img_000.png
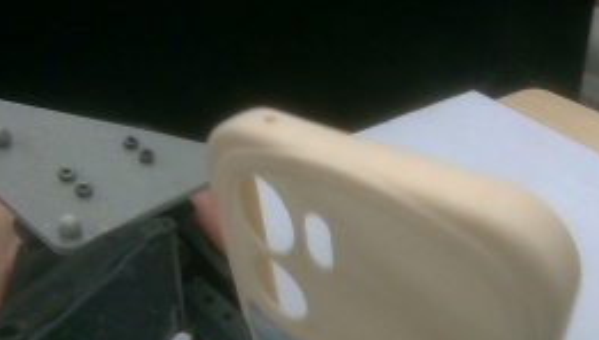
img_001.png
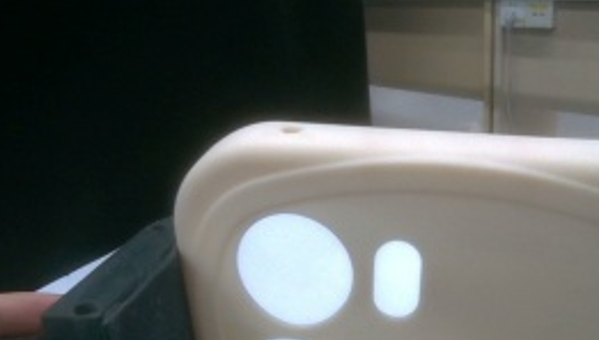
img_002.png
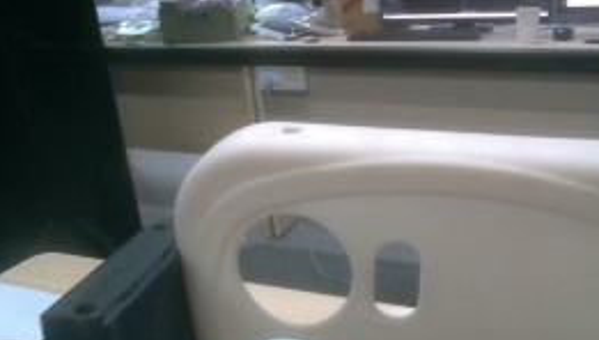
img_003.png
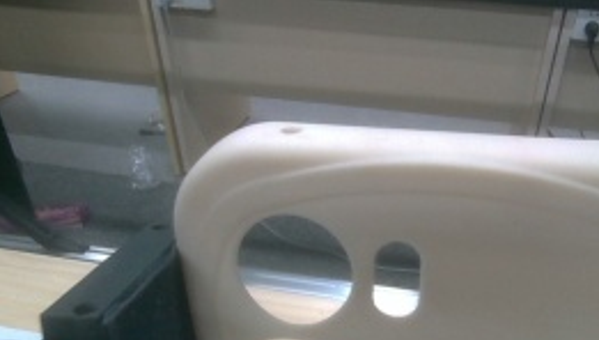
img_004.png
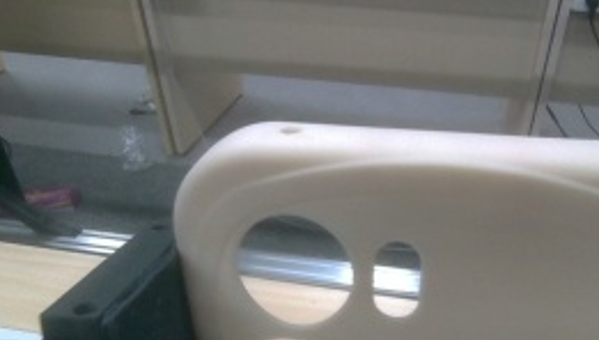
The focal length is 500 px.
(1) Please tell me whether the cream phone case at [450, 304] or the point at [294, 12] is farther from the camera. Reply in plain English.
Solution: That would be the point at [294, 12].
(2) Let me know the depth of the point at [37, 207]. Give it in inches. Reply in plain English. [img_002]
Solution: 62.1in from the camera.
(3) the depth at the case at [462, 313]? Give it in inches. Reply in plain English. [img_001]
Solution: I'd estimate 2.8in.
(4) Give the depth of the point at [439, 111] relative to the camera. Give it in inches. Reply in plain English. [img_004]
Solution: 82.8in from the camera.
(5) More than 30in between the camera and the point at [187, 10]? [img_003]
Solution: yes
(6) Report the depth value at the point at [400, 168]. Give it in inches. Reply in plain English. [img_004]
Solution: Depth: 2.6in.
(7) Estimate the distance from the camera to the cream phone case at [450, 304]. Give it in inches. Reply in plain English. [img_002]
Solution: Roughly 2.8in from the viewpoint.
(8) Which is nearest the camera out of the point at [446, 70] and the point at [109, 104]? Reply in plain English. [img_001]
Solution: I'd say the point at [109, 104].
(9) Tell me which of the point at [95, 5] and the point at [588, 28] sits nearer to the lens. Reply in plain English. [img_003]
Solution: It's the point at [588, 28].
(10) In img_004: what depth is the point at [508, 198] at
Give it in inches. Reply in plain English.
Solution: Roughly 2.5in.
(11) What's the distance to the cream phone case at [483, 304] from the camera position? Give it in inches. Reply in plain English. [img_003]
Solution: Estimated at 2.7in.
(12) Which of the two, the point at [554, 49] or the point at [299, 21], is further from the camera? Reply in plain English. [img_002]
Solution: The point at [299, 21] is more distant.
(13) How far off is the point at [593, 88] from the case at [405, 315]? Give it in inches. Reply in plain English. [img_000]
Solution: My estimate is 87.1in.
